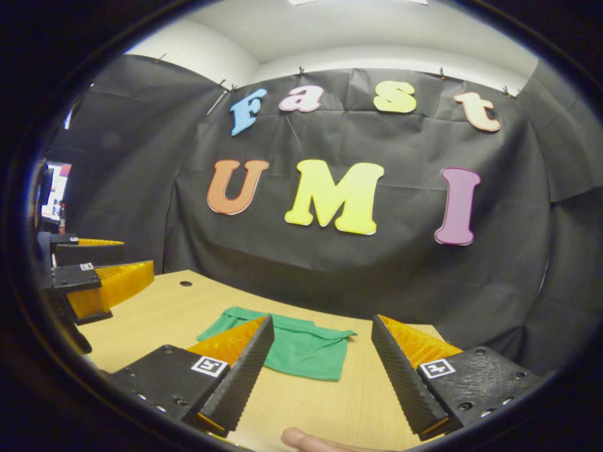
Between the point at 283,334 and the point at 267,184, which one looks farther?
the point at 267,184

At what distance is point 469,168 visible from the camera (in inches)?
20.35

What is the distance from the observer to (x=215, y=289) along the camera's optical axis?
0.757 meters

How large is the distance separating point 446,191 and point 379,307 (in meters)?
0.538

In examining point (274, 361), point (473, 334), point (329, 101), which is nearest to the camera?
point (274, 361)

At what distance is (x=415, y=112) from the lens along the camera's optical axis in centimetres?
64.9

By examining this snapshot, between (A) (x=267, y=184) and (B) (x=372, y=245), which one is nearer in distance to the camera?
(B) (x=372, y=245)

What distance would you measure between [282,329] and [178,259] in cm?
75.6

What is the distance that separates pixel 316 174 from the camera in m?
0.801

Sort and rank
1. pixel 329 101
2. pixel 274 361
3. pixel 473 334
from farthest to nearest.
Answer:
pixel 329 101, pixel 473 334, pixel 274 361

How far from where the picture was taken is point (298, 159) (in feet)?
2.746

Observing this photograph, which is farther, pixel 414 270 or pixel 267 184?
pixel 267 184

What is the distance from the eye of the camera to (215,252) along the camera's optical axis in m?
0.861

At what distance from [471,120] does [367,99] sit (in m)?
0.505

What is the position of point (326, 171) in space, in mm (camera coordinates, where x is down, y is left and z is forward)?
(-256, -100, 790)

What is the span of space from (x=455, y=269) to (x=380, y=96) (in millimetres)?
919

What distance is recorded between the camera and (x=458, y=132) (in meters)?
0.553

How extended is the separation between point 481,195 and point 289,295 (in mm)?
857

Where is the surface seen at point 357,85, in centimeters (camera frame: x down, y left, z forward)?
(-83.3, -25.5, 76.0)

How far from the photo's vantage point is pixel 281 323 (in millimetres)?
563

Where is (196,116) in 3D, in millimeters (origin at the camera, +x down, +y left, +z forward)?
(-800, 712, 982)

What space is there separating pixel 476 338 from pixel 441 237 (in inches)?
19.56

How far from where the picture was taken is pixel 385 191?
0.680m
